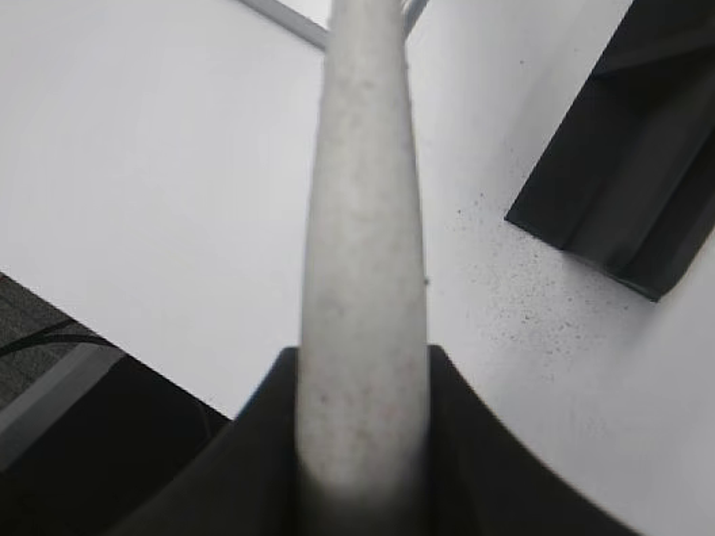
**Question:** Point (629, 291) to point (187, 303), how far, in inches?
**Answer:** approximately 8.7in

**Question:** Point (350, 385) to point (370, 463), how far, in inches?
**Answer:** approximately 0.4in

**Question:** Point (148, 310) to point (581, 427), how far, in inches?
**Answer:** approximately 9.0in

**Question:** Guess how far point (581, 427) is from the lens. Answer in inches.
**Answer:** approximately 12.4in

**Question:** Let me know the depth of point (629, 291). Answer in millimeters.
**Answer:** approximately 306mm

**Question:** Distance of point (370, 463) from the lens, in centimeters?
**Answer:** approximately 8.5cm

